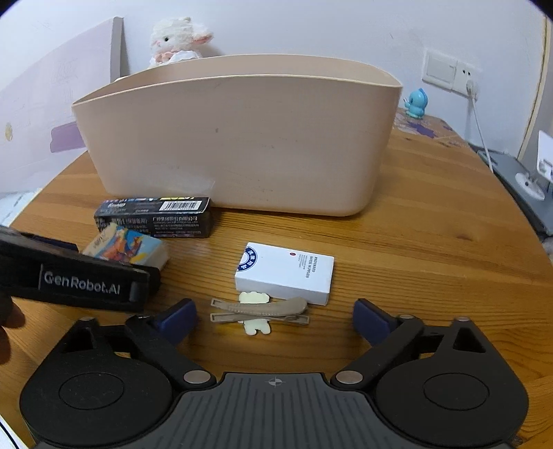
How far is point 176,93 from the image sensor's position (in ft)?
0.45

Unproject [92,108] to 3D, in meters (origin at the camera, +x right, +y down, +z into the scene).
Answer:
(-0.148, -0.109, 0.149)

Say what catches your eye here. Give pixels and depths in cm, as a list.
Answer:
- beige bin [238, 138]: 16.1 cm
- hair clips [259, 311]: 14.8 cm
- white box [286, 273]: 16.0 cm

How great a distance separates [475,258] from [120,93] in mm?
322

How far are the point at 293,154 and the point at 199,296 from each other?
0.374 ft

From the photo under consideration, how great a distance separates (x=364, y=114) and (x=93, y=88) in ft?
2.48

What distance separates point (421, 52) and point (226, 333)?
676mm

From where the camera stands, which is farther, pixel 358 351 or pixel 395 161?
pixel 395 161

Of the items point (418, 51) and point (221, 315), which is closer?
point (221, 315)

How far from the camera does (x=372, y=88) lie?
0.408 ft

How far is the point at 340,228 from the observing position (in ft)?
0.69

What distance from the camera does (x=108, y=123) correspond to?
0.523 feet

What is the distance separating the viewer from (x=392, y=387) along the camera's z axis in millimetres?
51

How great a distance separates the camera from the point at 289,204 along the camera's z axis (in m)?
0.20

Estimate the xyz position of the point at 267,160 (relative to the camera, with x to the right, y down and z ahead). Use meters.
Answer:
(-0.005, -0.057, 0.173)

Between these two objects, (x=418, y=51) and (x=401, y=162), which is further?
(x=418, y=51)

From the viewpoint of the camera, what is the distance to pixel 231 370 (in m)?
0.13

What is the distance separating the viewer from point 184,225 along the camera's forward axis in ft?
0.64
